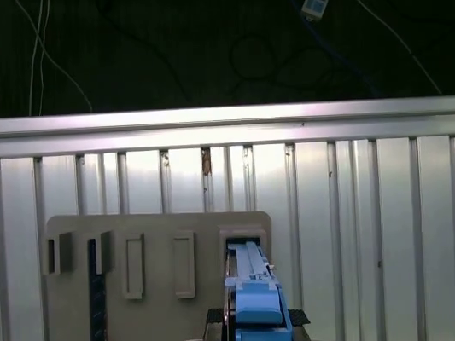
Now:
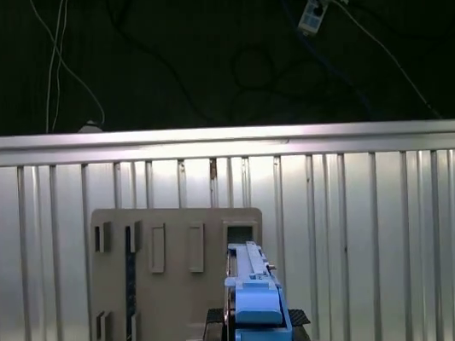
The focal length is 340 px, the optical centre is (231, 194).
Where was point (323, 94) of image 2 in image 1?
[329, 84]
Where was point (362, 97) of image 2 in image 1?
[371, 87]
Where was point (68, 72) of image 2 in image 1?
[52, 65]
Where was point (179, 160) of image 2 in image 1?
[162, 151]
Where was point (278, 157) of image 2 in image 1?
[291, 145]
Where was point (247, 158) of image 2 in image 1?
[250, 146]
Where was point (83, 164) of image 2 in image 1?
[36, 157]
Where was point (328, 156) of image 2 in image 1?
[355, 143]
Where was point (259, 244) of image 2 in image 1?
[268, 259]
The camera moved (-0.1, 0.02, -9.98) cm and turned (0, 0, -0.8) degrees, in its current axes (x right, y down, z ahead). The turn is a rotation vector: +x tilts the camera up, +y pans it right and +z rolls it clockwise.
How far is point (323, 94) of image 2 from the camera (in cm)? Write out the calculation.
In image 1: (329, 84)
Lens distortion: small
Corrected for the turn = (329, 84) rotated by (0, 0, 0.8) degrees = (331, 85)
Shift in y = 85 − 94 = -9 px, too small to triangulate
Depth by eye ≈ 125.9 cm
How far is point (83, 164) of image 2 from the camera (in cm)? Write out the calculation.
In image 1: (36, 157)
Lens distortion: small
Corrected for the turn = (36, 157) rotated by (0, 0, 0.8) degrees = (37, 154)
Shift in x = 37 − 83 = -46 px
Pixels from centre = 37 − 231 = -194 px
Depth = (focal length × move right − pixels from centre × move ahead) ÷ shift = (340 × (-0.1) − (-194) × (-9.98)) ÷ (-46) = (-34 − 1936.12) ÷ (-46) = -1970.12 ÷ (-46) = 42.8 cm
